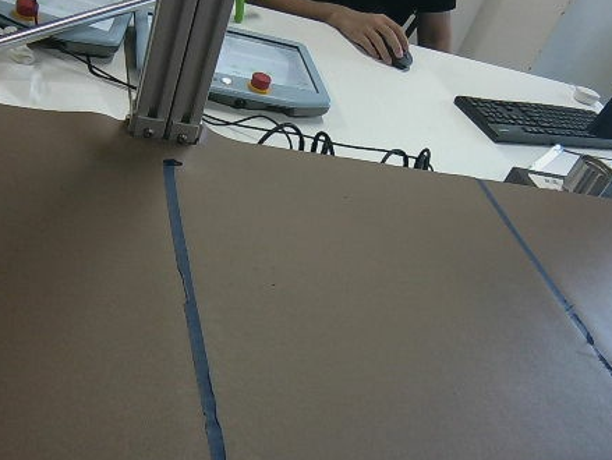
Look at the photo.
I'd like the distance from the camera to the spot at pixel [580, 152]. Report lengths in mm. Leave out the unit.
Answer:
1287
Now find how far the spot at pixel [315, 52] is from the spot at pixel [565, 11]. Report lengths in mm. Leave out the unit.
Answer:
1318
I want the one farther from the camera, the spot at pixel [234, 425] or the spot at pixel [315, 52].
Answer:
spot at pixel [315, 52]
